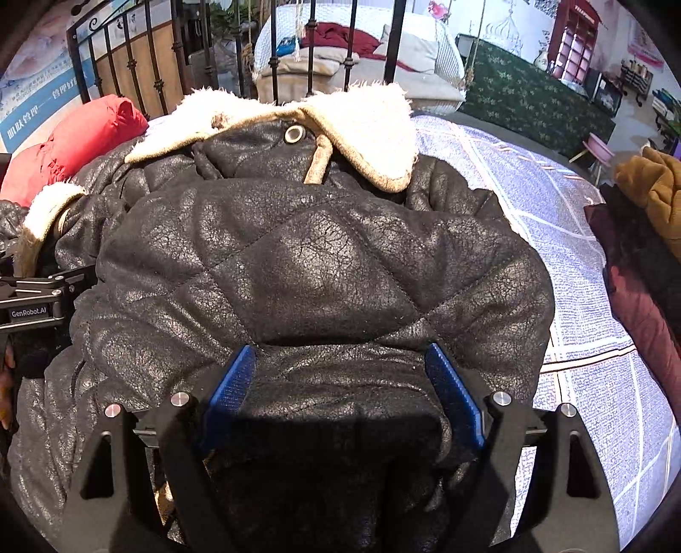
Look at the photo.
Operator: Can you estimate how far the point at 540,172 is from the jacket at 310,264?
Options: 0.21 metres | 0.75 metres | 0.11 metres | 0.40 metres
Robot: 0.40 metres
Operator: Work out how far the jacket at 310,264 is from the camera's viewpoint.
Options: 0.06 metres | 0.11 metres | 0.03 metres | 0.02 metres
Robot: 0.11 metres
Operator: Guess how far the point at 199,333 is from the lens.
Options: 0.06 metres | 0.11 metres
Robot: 0.11 metres
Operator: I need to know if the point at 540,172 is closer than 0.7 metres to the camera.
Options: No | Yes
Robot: Yes
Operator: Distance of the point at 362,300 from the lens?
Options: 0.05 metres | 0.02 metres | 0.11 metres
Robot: 0.11 metres
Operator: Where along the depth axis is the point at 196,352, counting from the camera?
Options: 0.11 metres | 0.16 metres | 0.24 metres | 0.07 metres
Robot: 0.11 metres
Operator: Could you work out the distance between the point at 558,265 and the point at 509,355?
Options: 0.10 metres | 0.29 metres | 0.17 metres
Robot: 0.17 metres
